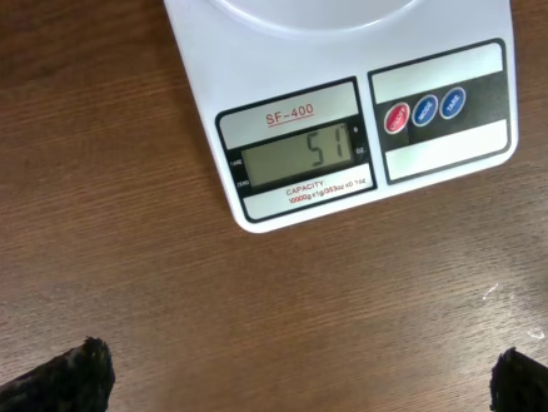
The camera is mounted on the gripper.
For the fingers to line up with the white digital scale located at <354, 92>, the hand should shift 0.021 m right.
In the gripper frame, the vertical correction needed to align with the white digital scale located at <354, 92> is 0.045 m up.
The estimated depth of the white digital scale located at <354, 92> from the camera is 0.190 m.
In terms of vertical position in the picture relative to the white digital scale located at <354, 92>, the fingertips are further down.
